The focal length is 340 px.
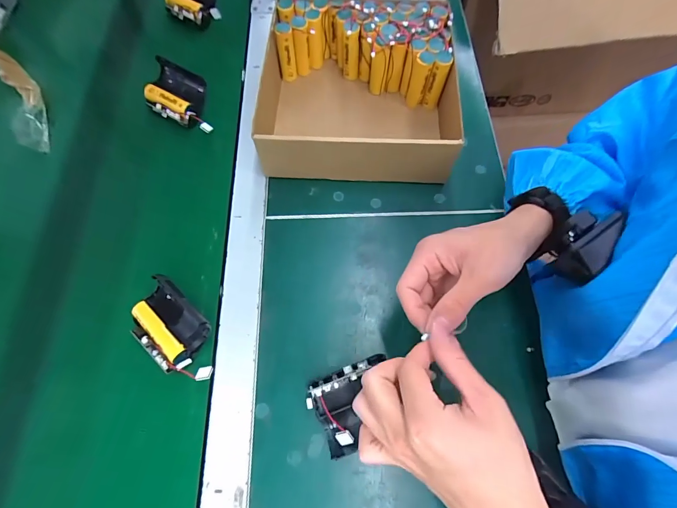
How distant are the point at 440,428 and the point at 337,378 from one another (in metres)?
0.135

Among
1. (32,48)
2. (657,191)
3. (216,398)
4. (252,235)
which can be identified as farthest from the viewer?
(32,48)

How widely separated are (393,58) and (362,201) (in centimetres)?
18.5

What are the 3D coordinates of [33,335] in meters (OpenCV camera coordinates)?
(-0.398, 0.106, 0.443)

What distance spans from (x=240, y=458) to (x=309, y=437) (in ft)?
0.216

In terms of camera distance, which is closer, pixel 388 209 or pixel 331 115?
pixel 388 209

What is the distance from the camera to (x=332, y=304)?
37.6 cm

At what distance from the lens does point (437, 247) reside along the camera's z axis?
26.7 centimetres

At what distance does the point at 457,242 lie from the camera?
0.869 ft

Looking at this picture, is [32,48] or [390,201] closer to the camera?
[390,201]

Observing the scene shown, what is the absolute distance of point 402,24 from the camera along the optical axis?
0.424 meters

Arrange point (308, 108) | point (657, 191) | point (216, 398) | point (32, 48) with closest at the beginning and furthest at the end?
1. point (657, 191)
2. point (216, 398)
3. point (308, 108)
4. point (32, 48)

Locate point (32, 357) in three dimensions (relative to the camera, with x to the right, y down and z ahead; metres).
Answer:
(-0.396, 0.133, 0.439)

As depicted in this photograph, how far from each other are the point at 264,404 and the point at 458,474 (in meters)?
0.202

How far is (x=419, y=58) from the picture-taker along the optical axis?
404mm

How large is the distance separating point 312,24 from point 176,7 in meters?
0.259

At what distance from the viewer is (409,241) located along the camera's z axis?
40.4 cm

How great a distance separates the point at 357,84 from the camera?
0.487m

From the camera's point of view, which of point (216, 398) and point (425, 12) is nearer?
point (216, 398)

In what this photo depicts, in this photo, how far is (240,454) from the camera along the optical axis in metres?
0.318

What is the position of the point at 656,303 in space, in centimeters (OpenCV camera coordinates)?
(17.1, 2.6, 18.5)

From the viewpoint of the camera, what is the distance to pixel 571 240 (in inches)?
10.63

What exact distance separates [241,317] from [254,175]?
18.0 cm
